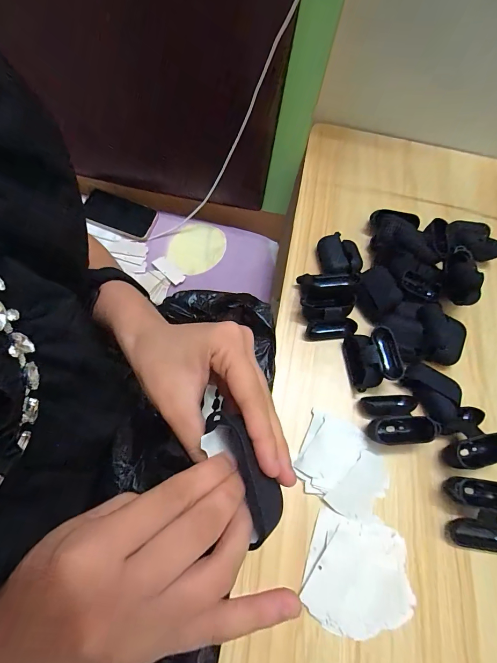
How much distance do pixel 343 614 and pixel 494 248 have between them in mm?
482

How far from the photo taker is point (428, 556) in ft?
1.04

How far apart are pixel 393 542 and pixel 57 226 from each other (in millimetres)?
393

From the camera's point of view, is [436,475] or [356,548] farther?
[436,475]

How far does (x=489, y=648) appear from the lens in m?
0.28

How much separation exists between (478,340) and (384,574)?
0.961 ft

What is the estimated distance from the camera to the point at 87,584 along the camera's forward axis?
0.12 metres

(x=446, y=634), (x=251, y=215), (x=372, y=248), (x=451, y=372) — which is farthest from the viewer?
(x=251, y=215)

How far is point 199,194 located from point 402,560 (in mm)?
625

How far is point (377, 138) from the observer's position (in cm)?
56.9

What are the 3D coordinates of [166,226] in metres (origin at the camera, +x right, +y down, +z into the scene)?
(-0.161, -0.206, 0.622)

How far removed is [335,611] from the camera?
11.29 inches

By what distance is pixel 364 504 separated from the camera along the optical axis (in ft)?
1.07

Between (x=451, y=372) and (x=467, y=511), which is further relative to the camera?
(x=451, y=372)

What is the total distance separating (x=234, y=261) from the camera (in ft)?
2.18

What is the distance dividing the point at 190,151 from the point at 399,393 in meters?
0.50

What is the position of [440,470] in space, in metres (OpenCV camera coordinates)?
(0.210, 0.152, 0.345)

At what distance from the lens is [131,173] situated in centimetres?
59.2

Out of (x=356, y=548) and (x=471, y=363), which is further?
(x=471, y=363)

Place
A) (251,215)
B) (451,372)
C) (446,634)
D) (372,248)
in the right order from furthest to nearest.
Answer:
(251,215) > (372,248) > (451,372) > (446,634)

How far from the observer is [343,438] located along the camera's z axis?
0.35m

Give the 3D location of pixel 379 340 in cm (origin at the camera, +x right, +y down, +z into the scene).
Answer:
(15.3, 1.1, 36.7)

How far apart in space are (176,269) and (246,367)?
486 millimetres
